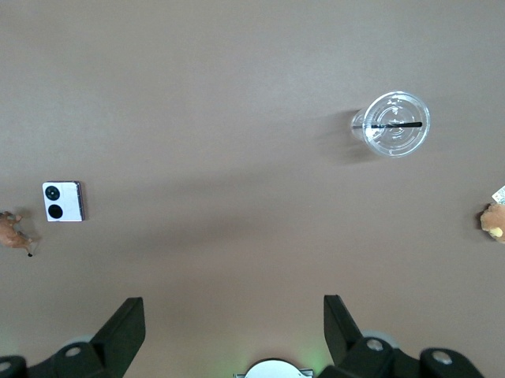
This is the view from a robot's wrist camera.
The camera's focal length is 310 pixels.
The real width of the phone is roughly 8 centimetres.
The segment joining the lion statue near (14, 231) and the black straw near (391, 125) has a length of 76 centimetres.
Given the phone and the black straw, the farther one from the lens is the phone.
Relative to the camera, the lion statue sits at a depth of 63 centimetres.
